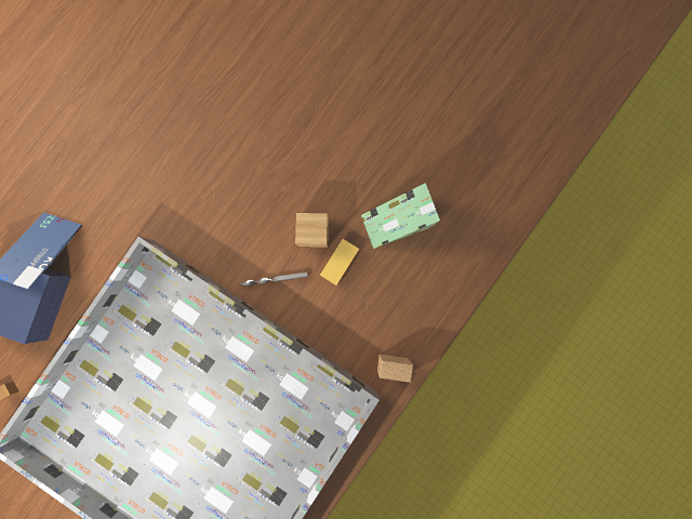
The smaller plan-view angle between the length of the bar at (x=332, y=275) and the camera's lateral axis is 58°.
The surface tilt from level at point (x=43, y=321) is 90°.
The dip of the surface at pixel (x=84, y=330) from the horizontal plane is 88°.
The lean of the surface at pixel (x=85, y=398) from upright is 90°.
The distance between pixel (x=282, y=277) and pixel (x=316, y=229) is 9.1 cm.
